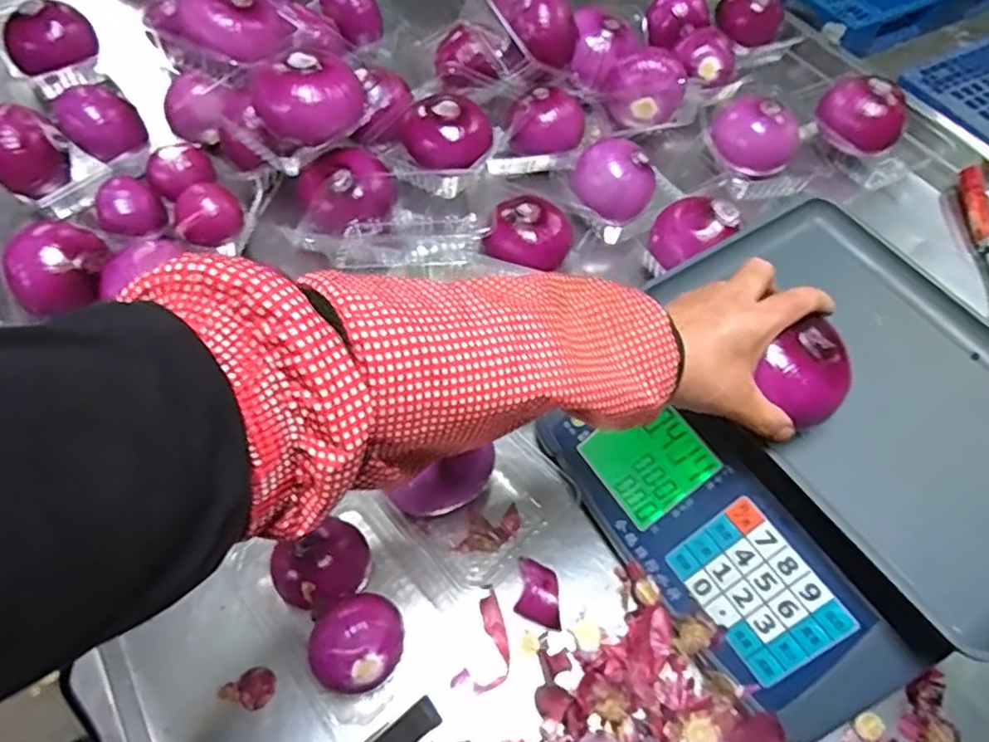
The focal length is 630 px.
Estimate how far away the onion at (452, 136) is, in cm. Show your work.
Edge pixels: (400, 131), (493, 131)
Real size ≈ 10.2 cm
Size in the image = 493 − 400 = 93 px
Distance from the camera = focal length × real size ÷ size in the image = 630 × 10.2 ÷ 93 = 69.1 cm
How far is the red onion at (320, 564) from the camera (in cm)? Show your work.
Edge pixels: (275, 589), (367, 541)
Real size ≈ 8.0 cm
Size in the image = √((367 − 275)² + (589 − 541)²) = 104 px
Distance from the camera = focal length × real size ÷ size in the image = 630 × 8.0 ÷ 104 = 48.5 cm
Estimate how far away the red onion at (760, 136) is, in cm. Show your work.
Edge pixels: (709, 135), (799, 135)
Real size ≈ 10.9 cm
Size in the image = 799 − 709 = 90 px
Distance from the camera = focal length × real size ÷ size in the image = 630 × 10.9 ÷ 90 = 76.3 cm
